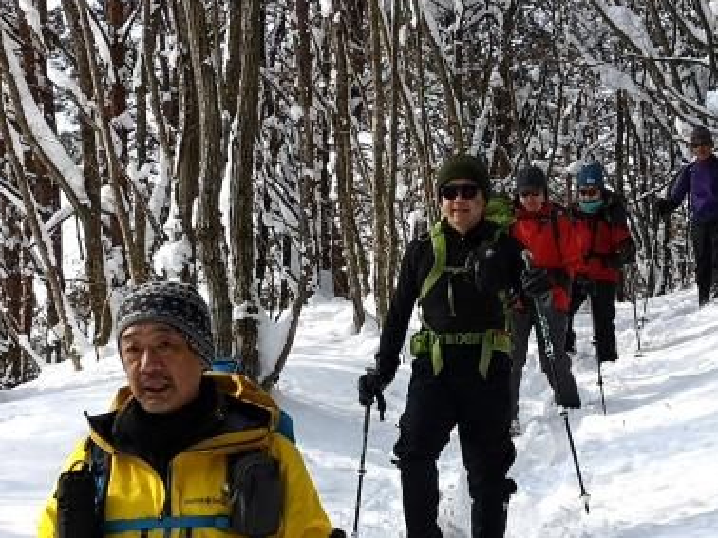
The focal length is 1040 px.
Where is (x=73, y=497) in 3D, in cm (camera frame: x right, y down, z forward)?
(-72, 58, 258)

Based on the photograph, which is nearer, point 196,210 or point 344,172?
point 196,210

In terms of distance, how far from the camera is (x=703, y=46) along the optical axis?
1335cm

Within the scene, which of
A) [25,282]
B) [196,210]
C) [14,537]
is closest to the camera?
[14,537]

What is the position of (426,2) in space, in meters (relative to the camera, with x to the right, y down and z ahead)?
(0.96, -3.73, 15.19)

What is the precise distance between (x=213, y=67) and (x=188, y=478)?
17.1ft

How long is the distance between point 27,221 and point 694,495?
940cm

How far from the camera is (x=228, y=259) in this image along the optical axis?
783 centimetres

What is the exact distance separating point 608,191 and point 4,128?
5.92m

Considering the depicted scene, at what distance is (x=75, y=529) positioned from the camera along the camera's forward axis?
2.57 meters

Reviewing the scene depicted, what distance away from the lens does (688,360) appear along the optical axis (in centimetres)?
982

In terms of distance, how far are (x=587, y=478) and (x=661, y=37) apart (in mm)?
12429

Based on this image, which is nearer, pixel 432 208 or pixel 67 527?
pixel 67 527

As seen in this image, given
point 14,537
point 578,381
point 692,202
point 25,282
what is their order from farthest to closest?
point 25,282 → point 692,202 → point 578,381 → point 14,537

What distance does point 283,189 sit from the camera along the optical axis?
1726cm

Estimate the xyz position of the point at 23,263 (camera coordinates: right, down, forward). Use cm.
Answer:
(-566, -7, 1766)

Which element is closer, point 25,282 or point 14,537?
point 14,537

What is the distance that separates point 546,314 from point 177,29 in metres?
3.78

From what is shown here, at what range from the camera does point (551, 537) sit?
557 cm

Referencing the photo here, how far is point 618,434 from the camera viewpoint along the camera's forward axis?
7608 millimetres

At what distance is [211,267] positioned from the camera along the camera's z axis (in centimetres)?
758

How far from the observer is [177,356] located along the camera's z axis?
8.93 feet

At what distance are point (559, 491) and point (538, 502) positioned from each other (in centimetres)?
18
